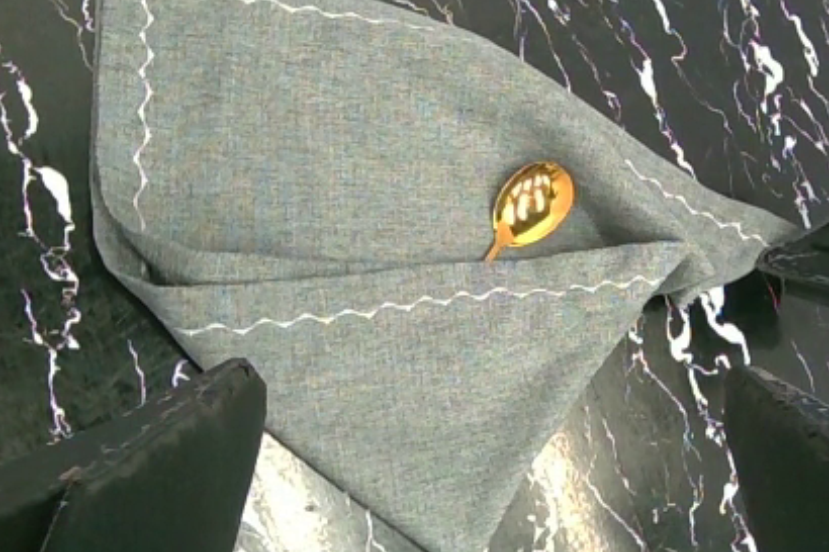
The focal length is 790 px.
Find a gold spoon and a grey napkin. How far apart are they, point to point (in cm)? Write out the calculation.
Gold spoon: at (534, 201), depth ≈ 45.7 cm
Grey napkin: at (306, 140), depth ≈ 41.7 cm
Difference in the image plane ≈ 12.5 cm
Depth difference = 45.7 - 41.7 = 4.0 cm
Straight-line distance = sqrt(difference in the image plane^2 + depth difference^2) = sqrt(12.5^2 + 4.0^2) = 13.1 cm
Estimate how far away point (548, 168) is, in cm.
46.1
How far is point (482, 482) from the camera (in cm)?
42.9
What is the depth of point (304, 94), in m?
0.421
